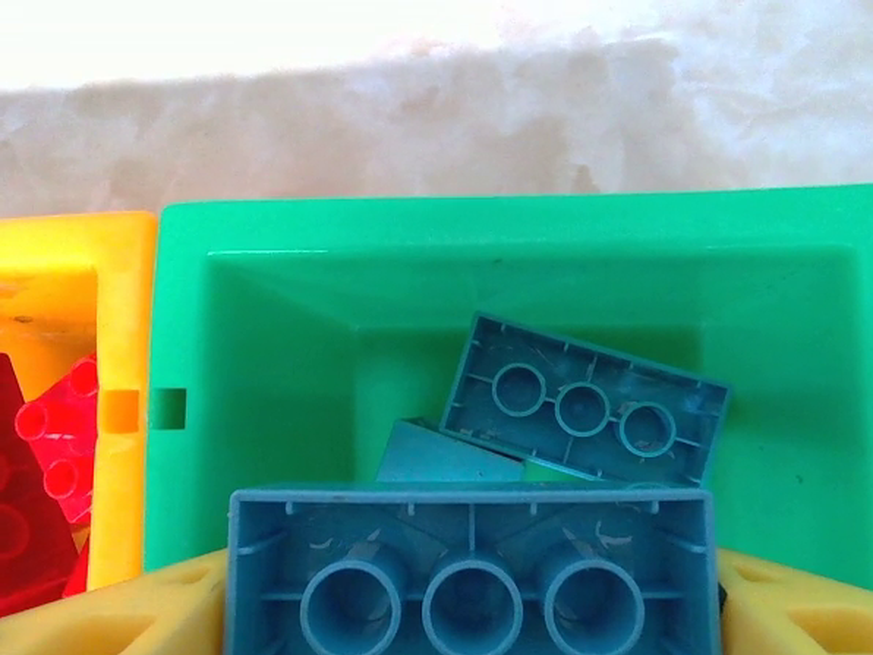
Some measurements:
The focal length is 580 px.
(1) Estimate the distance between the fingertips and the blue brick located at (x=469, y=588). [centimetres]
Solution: 1.5 centimetres
